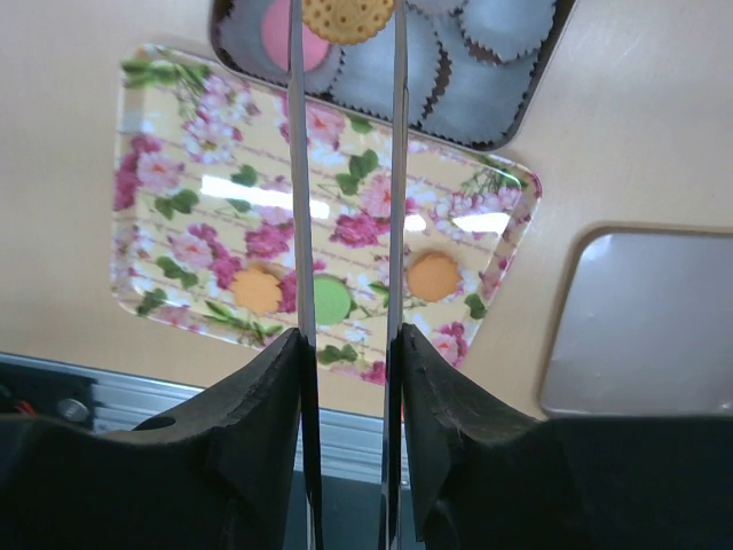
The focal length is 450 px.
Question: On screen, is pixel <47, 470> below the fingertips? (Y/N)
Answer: Y

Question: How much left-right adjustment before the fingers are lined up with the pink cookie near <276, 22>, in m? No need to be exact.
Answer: left: 0.05

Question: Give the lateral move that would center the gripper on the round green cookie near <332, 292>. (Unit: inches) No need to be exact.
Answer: left: 1

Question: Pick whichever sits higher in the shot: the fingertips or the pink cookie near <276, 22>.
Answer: the pink cookie near <276, 22>

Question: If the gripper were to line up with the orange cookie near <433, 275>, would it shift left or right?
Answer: right

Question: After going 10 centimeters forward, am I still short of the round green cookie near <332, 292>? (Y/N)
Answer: Y

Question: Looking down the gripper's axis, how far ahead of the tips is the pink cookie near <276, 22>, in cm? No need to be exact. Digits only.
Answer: 21

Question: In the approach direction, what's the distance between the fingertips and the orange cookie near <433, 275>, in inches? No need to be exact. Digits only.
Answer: 5

